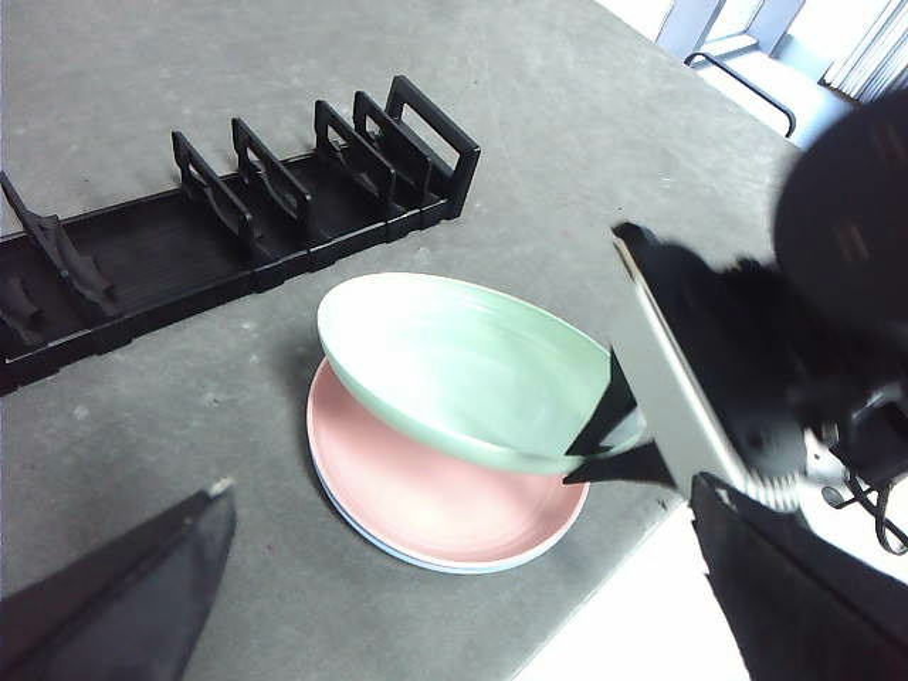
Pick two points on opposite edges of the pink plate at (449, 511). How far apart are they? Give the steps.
Actual span ≈ 17.1 cm
Opposite edges: (308, 430), (551, 546)
Span in pixels = √((551 − 308)² + (546 − 430)²) = 269 px
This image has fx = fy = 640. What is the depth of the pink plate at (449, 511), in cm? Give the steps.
Distance from the camera = focal length × actual span / span in pixels = 640 × 17.1 / 269 = 40.7 cm
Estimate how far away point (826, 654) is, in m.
0.08
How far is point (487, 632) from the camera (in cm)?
39.6
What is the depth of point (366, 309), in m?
0.41
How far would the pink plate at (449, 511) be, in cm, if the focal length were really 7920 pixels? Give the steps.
Distance from the camera = focal length × actual span / span in pixels = 7920 × 17.1 / 269 = 503.5 cm
